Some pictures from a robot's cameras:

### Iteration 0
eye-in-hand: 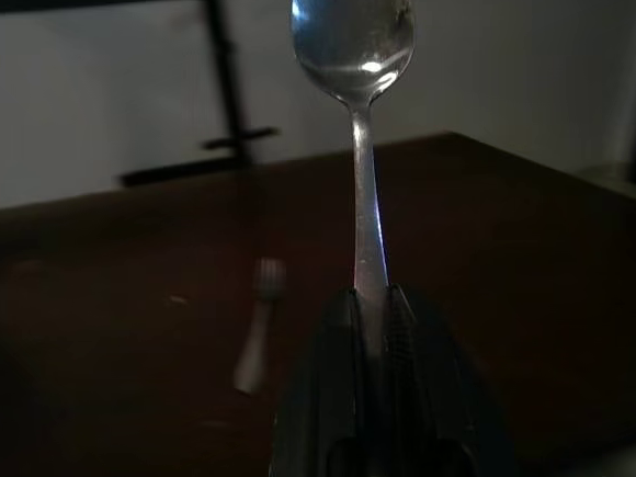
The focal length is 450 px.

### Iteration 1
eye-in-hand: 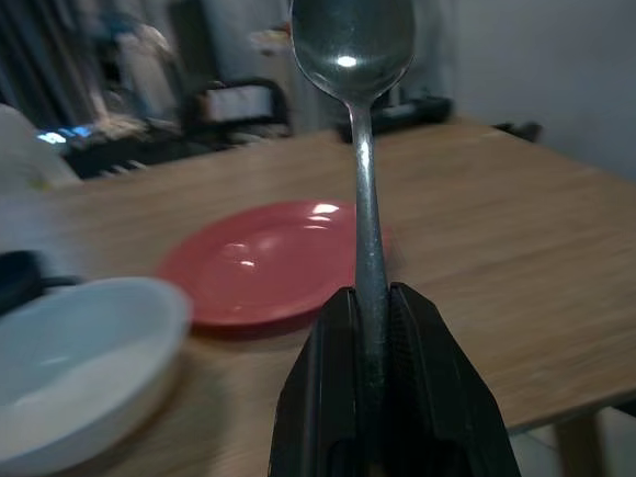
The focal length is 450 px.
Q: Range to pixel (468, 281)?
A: around 11.8 inches
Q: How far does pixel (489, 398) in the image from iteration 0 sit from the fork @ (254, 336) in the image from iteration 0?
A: around 11.2 inches
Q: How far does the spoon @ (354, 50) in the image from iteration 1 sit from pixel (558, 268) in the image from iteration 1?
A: around 9.2 inches
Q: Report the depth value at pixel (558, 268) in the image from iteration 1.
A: around 11.6 inches
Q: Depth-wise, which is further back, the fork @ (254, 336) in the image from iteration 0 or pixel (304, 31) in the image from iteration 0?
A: the fork @ (254, 336) in the image from iteration 0
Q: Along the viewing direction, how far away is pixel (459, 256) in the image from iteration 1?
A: around 12.9 inches
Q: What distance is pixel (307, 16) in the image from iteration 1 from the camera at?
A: around 5.5 inches
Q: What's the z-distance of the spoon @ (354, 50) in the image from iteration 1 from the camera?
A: around 5.4 inches
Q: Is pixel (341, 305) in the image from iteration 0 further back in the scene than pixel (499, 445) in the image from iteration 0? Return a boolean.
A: true
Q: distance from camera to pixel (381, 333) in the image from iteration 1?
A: around 3.5 inches
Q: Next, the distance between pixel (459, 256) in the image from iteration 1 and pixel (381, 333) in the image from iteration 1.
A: around 10.0 inches
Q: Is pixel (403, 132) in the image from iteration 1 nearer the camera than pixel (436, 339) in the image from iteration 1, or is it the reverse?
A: pixel (436, 339) in the image from iteration 1
